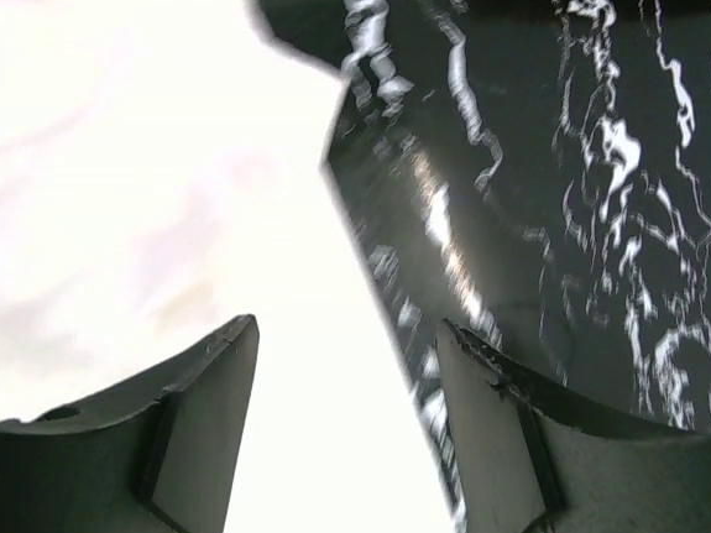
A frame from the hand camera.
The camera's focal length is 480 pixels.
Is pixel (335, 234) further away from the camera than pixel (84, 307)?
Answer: yes
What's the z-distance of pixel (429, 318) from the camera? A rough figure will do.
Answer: It's 26 cm away.
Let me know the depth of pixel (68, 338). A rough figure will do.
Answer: 21 cm or so.
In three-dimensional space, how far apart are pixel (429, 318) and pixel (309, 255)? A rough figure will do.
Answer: The distance is about 8 cm.
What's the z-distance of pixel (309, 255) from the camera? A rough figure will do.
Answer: Estimated at 23 cm.
